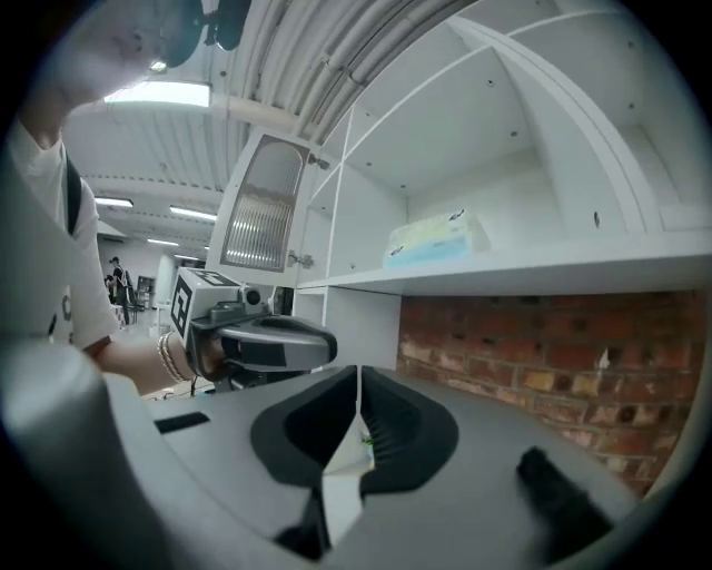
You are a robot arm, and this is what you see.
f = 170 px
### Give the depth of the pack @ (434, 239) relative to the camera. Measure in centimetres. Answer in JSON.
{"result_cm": 19.3}

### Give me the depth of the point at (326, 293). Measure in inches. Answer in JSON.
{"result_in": 13.5}

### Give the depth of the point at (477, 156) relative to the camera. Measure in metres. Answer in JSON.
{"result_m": 0.285}

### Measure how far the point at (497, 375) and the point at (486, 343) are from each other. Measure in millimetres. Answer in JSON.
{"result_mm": 80}

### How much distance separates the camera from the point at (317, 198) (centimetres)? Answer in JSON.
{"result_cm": 55.3}

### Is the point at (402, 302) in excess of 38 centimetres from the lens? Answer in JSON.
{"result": true}

